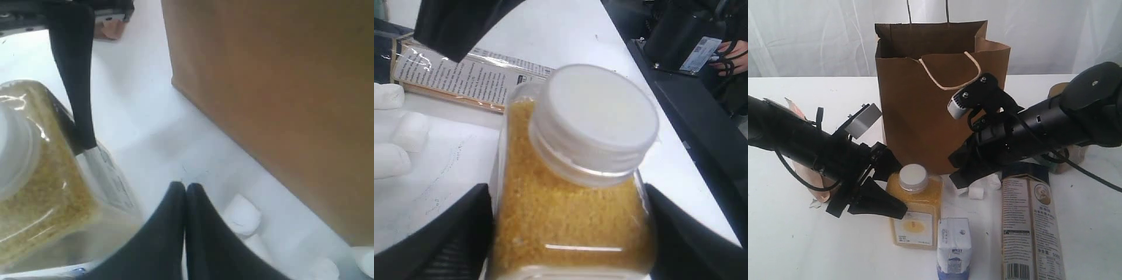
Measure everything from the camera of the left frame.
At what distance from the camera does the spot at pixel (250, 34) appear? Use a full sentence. Along the camera's viewing axis, the spot at pixel (250, 34) is 13.2 cm out.
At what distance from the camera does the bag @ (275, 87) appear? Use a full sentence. Along the camera's viewing axis, the bag @ (275, 87) is 14.8 cm out.
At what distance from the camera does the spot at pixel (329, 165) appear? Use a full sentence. Along the camera's viewing axis, the spot at pixel (329, 165) is 16.1 cm out.
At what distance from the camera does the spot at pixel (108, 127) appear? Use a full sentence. Along the camera's viewing axis, the spot at pixel (108, 127) is 27.6 cm out.
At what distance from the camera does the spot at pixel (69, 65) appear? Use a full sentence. Along the camera's viewing axis, the spot at pixel (69, 65) is 14.0 cm out.
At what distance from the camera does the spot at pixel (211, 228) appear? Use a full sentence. Along the camera's viewing axis, the spot at pixel (211, 228) is 8.3 cm out.
